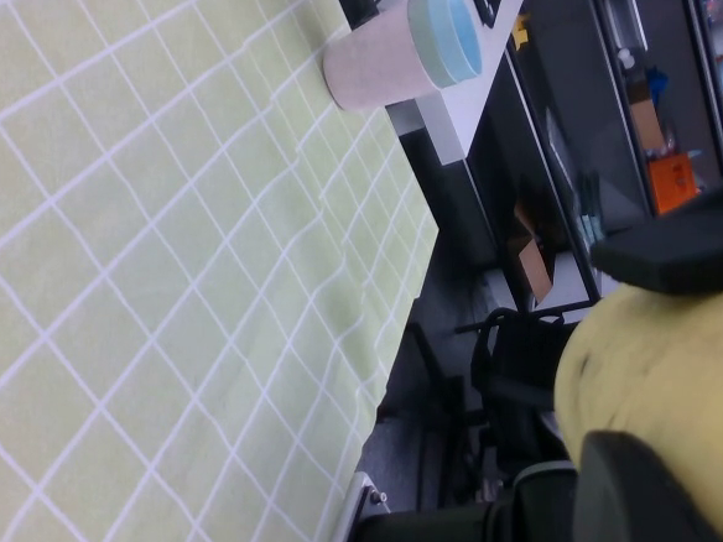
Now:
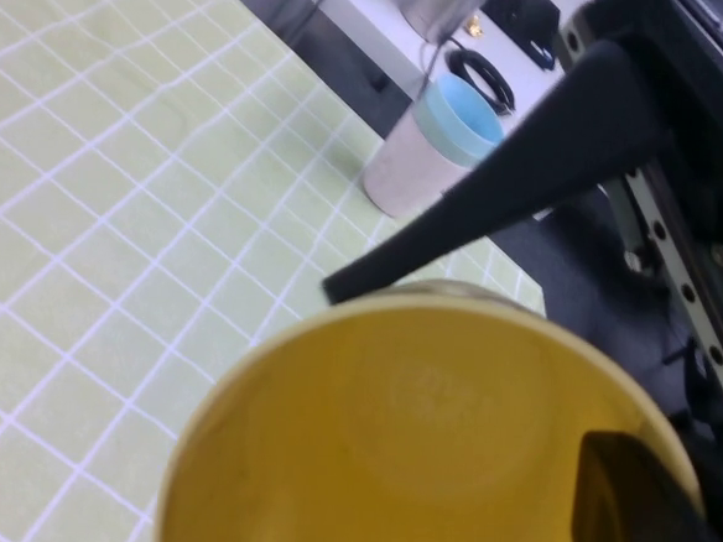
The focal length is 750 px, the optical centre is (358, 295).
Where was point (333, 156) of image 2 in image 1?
[302, 17]
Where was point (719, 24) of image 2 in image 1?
[619, 51]
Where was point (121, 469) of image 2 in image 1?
[30, 275]
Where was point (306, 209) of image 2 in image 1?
[267, 62]
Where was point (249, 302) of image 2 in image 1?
[195, 138]
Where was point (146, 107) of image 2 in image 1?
out of view
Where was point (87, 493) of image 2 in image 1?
out of view
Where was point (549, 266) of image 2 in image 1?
hidden
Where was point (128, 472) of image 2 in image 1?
[36, 280]
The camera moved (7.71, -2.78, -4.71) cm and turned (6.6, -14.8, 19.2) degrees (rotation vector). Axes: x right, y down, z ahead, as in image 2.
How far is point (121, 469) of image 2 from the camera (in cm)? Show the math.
Match in image 1: (30, 275)
Lens distortion: small
With the camera's turn undone = (30, 275) rotated by (-6.6, 14.8, -19.2) degrees = (261, 430)
Disparity in x = 261 - 121 = 140 px
Pixels from centre = 261 - 358 = -97 px
Depth = (focal length × move right - pixels from centre × move ahead) / disparity = (750 × 7.71 - (-97) × (-4.71)) / 140 = (5782.5 - 456.87) / 140 = 5325.63 / 140 = 38.0 cm
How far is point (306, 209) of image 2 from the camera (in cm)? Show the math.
Match in image 1: (267, 62)
Lens distortion: small
With the camera's turn undone = (267, 62) rotated by (-6.6, 14.8, -19.2) degrees = (403, 164)
Disparity in x = 403 - 306 = 97 px
Pixels from centre = 403 - 358 = 45 px
Depth = (focal length × move right - pixels from centre × move ahead) / disparity = (750 × 7.71 - 45 × (-4.71)) / 97 = (5782.5 - (-211.95)) / 97 = 5994.45 / 97 = 61.8 cm
